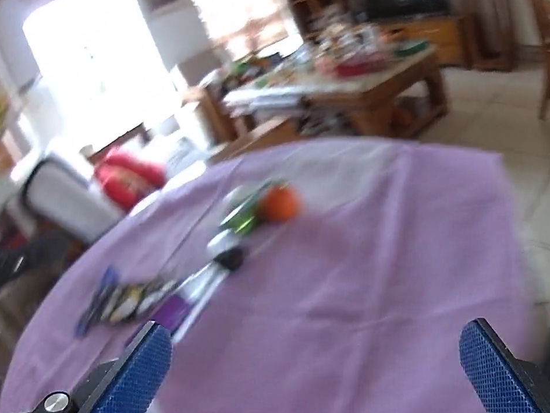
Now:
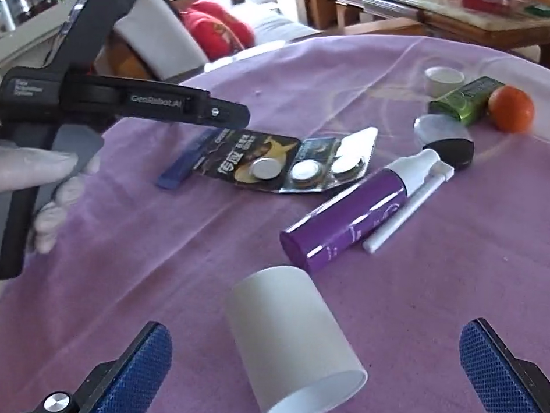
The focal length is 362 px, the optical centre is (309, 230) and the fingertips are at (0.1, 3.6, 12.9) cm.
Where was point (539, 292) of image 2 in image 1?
[277, 339]
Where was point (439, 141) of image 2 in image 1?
[217, 256]
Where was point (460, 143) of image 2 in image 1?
[230, 251]
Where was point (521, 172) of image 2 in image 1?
[287, 249]
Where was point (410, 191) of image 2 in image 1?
[193, 300]
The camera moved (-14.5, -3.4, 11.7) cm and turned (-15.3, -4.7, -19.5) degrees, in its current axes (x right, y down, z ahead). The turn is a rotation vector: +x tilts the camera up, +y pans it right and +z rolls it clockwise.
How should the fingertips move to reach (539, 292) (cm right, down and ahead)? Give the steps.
Same point in image 1: (277, 339)
Lens distortion: too large to triangulate
Depth by eye ≈ 17.0 cm
Right of the camera ≈ 12.9 cm
Down from the camera ≈ 3.5 cm
Offset = (right, down, depth) - fingertips = (12.9, 3.5, 17.0) - (0.1, 3.6, 12.9) = (12.8, -0.1, 4.1) cm
Is that point where the fingertips would close? no
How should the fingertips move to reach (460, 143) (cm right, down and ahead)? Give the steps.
Same point in image 1: (230, 251)
Lens distortion: too large to triangulate
Depth by eye ≈ 23.9 cm
Right of the camera ≈ 10.9 cm
Down from the camera ≈ -6.3 cm
Offset = (right, down, depth) - fingertips = (10.9, -6.3, 23.9) - (0.1, 3.6, 12.9) = (10.8, -9.9, 11.0) cm
Is that point where the fingertips would close? no
